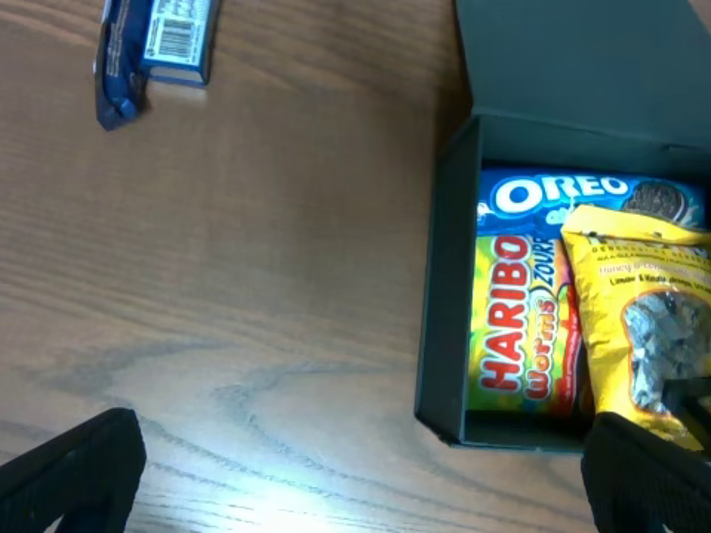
how far ahead of the gripper tips is the dark blue packet at pixel (113, 74) along its axis
Tell me briefly. Around 24.8 centimetres to go.
Euclidean distance, fingertips → the barcode at pixel (175, 43)? Tell me briefly. Close to 30.3 centimetres.
camera image wise should i go up or down to be aiming at the dark blue packet at pixel (113, 74)
Tell me briefly. Should be up.
Can you tell me the distance from the gripper's fingers to the blue Oreo packet at pixel (528, 197)? Answer in a sentence. The blue Oreo packet at pixel (528, 197) is 24.5 centimetres away.
How far are the gripper fingertips from the yellow candy packet at pixel (640, 258)? Tell me briefly. About 27.0 centimetres straight-line.
right of the claw: the dark blue packet at pixel (113, 74)? nope
